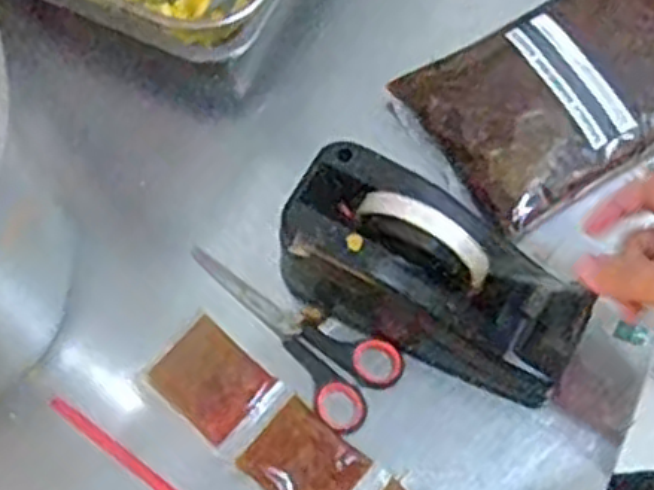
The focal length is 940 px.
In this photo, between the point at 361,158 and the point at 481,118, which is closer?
the point at 361,158

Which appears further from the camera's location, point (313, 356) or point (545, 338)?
point (313, 356)

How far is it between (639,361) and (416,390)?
0.507 ft

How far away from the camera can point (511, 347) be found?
562mm

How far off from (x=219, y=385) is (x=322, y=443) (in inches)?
3.01

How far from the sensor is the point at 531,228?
0.634 meters

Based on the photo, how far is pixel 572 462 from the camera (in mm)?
581

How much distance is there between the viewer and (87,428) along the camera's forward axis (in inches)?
24.44

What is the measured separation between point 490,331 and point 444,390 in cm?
6.9

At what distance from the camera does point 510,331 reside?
1.828 feet

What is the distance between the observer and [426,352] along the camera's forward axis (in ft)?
2.016

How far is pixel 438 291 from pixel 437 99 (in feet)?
0.554

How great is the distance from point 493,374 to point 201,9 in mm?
338

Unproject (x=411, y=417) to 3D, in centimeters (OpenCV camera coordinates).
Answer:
(5.6, 11.2, 60.5)

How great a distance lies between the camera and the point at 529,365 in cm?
56.4

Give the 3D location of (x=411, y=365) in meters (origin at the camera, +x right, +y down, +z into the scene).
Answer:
(0.057, 0.080, 0.615)

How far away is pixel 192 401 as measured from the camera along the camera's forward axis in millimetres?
609

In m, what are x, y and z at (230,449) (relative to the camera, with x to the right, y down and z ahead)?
(-0.061, 0.130, 0.601)

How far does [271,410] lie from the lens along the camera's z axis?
60.3cm

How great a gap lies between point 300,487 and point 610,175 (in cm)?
29.8

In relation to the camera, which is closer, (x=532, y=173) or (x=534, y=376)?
(x=534, y=376)
